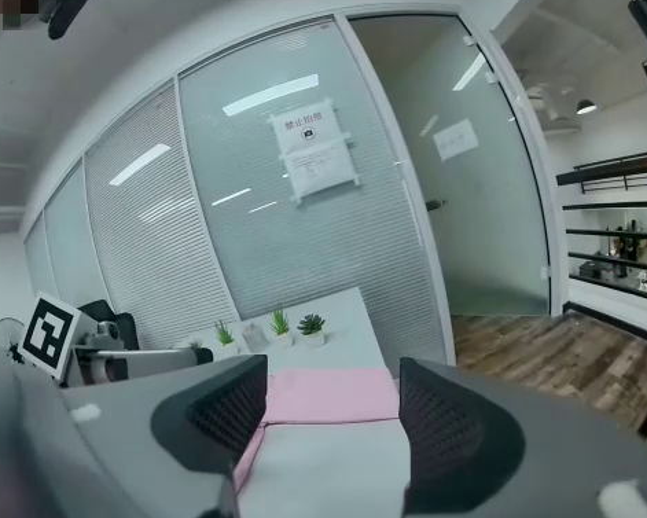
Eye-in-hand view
What depth does the camera see the surface at [278, 92] at (millimetres)? Use a full sentence.

The camera is separated from the surface at [278, 92] by 949 mm.

i need the depth for the surface at [182, 217]
Report lengths in millimetres. Use a full sentence.

The depth of the surface at [182, 217] is 1068 mm.

Could you figure out which of the surface at [346, 70] and the surface at [161, 300] is farther away? Use a full sentence.

Comparing the surface at [346, 70] with the surface at [161, 300], the object at greater depth is the surface at [161, 300].

How far away does the surface at [304, 85] sit from the point where this was shot (millimetres)? Use a full sentence.

The surface at [304, 85] lies at roughly 936 mm from the camera.

